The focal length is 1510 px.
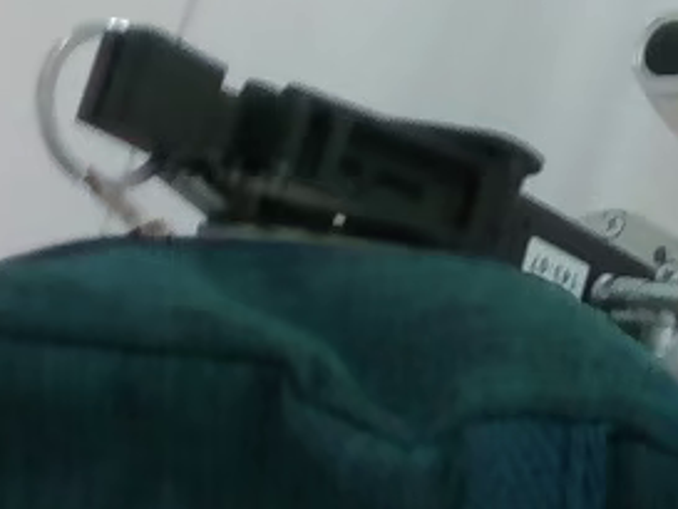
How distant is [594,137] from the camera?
1.284 metres

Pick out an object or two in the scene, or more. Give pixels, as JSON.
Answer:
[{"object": "ring", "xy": [73, 110]}]

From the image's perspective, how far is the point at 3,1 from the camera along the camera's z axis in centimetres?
63.2

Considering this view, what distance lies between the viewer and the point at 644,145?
140.4 centimetres

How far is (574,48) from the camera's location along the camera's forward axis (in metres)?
1.179

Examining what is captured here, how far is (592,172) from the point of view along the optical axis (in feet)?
4.286

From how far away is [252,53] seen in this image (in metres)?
0.798

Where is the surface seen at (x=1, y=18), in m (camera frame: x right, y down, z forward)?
(-0.136, -0.095, 0.634)

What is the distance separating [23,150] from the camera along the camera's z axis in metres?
0.672

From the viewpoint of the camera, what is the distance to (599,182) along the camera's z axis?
4.354 ft
